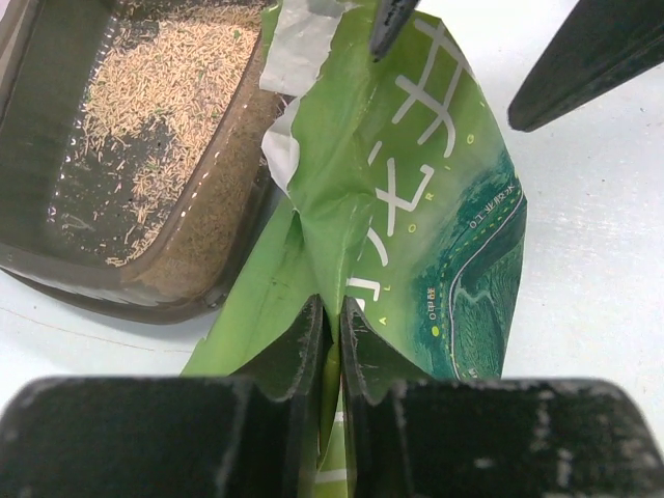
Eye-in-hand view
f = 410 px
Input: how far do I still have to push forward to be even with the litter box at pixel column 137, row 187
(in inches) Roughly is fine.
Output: 8 in
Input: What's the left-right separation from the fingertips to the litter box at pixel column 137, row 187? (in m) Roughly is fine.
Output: Left 0.18 m
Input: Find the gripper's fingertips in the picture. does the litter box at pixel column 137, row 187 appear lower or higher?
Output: Higher
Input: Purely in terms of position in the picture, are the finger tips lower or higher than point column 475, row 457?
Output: Higher
